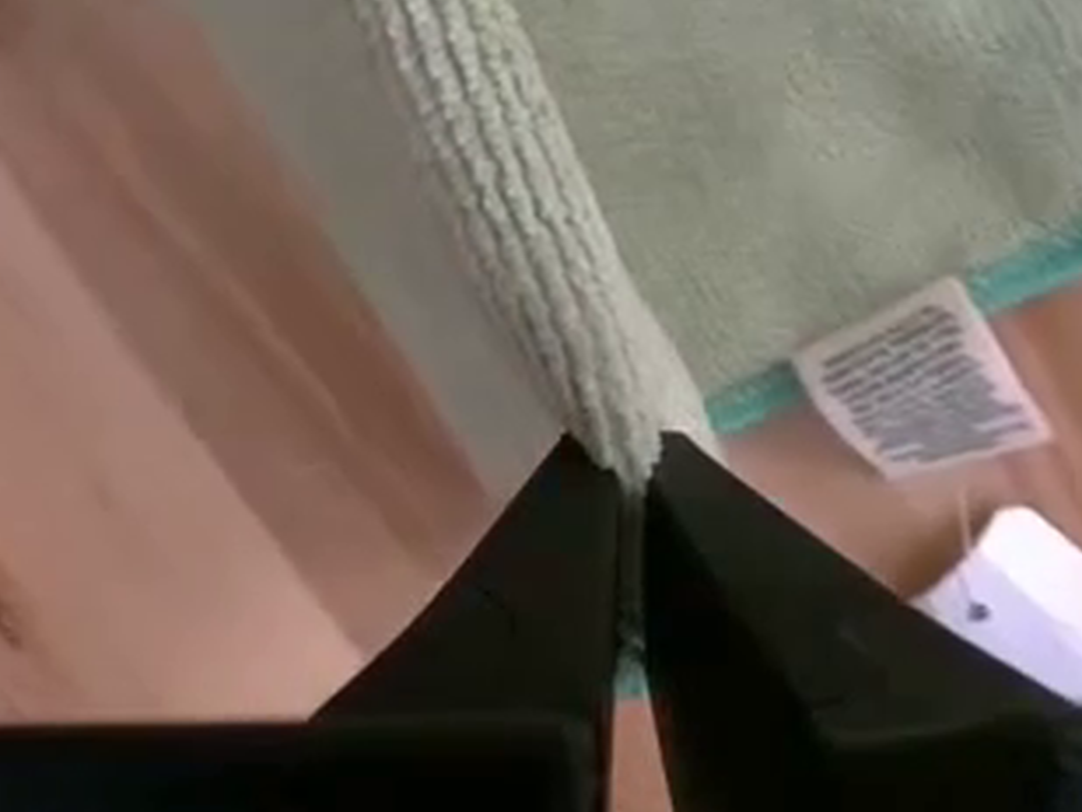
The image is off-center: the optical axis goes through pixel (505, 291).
- Provide the 3D position vector of the white tag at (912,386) in the camera's frame, axes x right, y down, z forward, in cm.
= 5.7, 1.4, 16.7
